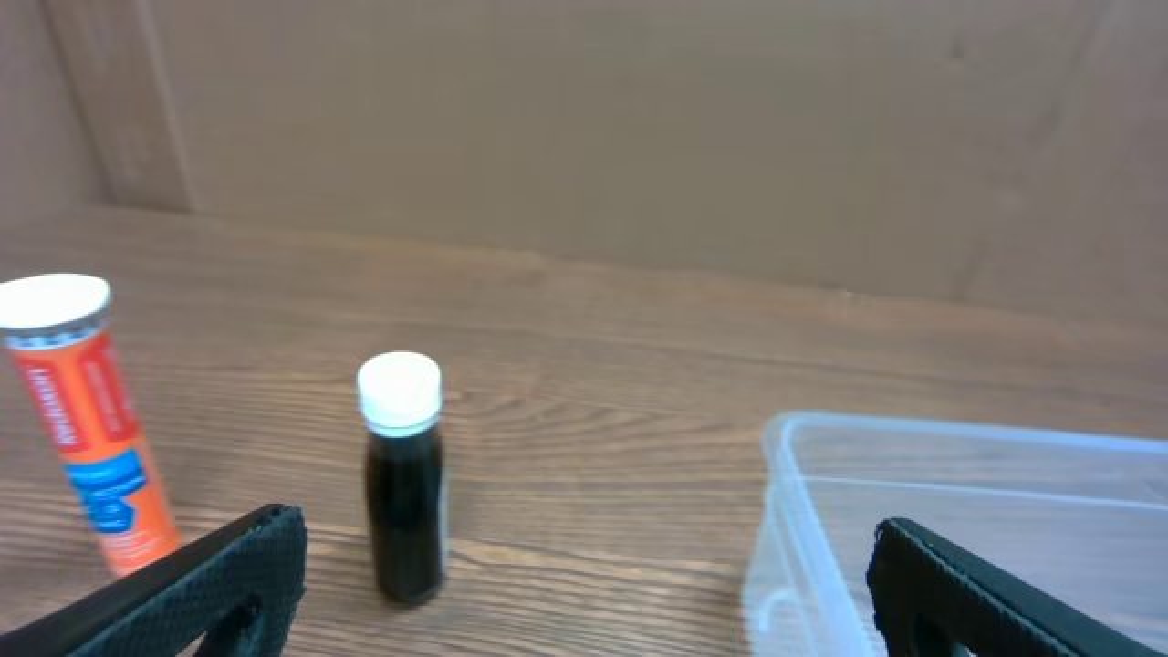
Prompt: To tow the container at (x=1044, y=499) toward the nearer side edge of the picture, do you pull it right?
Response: Yes

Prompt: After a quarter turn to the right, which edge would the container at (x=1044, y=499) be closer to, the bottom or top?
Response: Bottom

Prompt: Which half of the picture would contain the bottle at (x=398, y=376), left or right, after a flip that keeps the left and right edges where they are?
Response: Left

